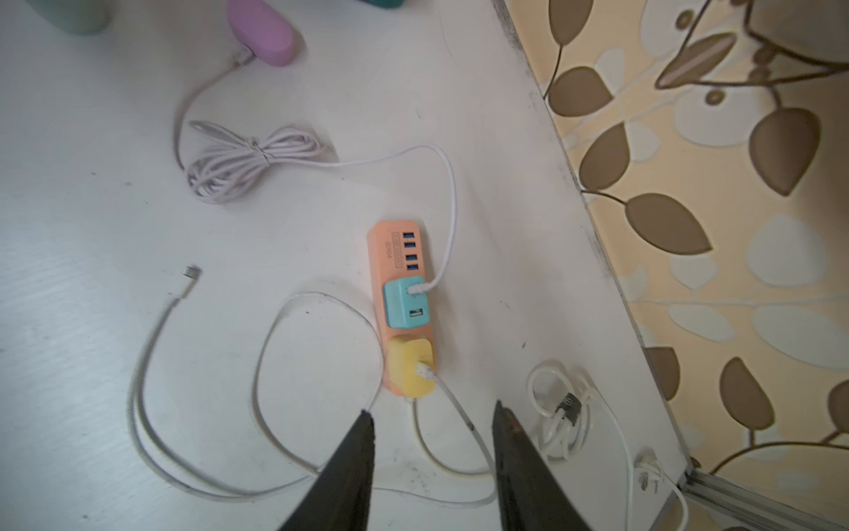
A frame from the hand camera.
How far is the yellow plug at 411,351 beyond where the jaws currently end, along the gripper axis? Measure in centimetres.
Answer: About 14.5 centimetres along the axis.
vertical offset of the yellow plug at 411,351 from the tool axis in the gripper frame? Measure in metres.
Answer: Move the gripper 0.101 metres down.
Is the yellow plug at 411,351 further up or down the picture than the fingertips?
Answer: In the picture, the yellow plug at 411,351 appears further up.
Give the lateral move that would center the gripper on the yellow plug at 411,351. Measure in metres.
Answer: Approximately 0.020 metres left.
